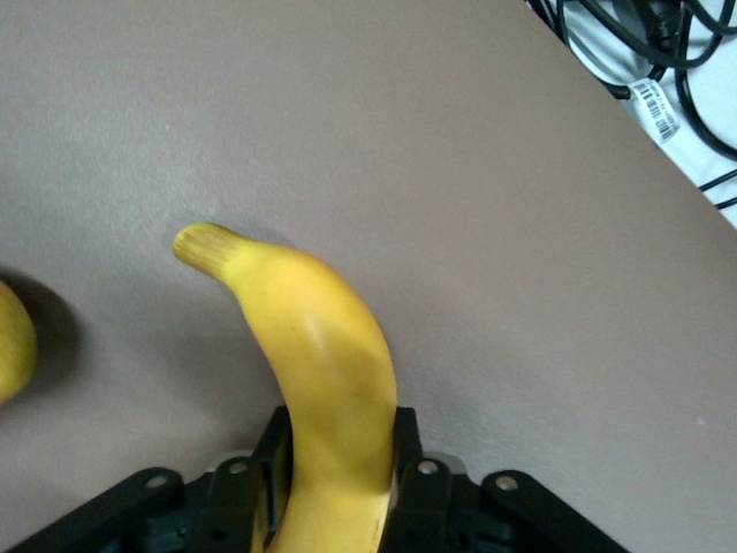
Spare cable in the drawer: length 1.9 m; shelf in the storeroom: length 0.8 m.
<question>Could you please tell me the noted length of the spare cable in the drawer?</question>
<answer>1.9 m</answer>
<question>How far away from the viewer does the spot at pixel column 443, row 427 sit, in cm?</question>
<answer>19.1</answer>
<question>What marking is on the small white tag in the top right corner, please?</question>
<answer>The tag has a barcode made of black lines.</answer>
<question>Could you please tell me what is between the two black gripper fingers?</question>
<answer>A yellow banana</answer>
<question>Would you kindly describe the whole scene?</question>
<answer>A black gripper holds a yellow banana over a plain greyish-brown surface. Part of a rounded yellow object shows at the left edge. Black cables and a white tag lie on a white area in the top right corner.</answer>
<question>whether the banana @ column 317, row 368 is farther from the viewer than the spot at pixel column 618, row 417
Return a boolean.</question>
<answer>False</answer>
